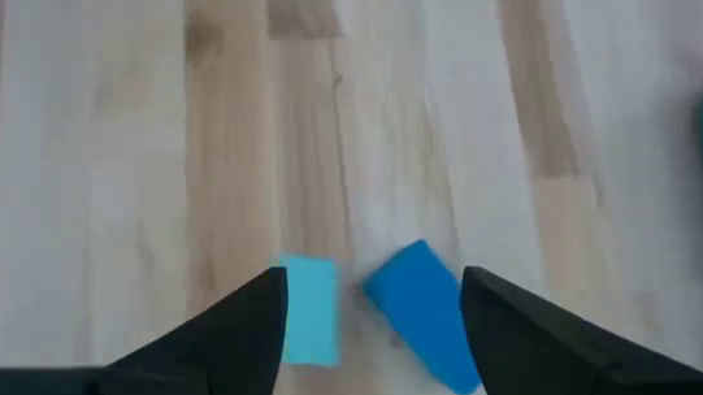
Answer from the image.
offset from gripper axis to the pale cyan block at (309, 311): 22 mm left / 44 mm down.
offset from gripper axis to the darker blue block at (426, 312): 27 mm right / 44 mm down.
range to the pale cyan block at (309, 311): 176 mm.
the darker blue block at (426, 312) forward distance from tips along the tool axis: 55 mm.
